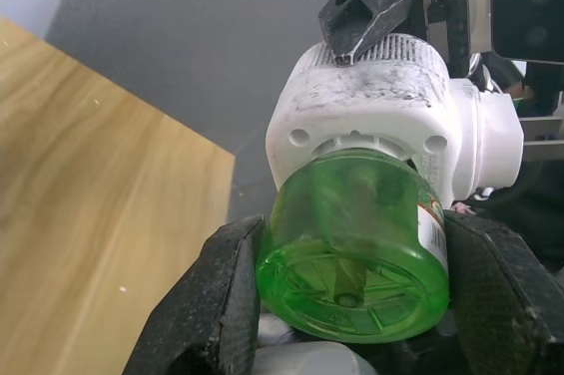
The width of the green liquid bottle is 3.9 cm.
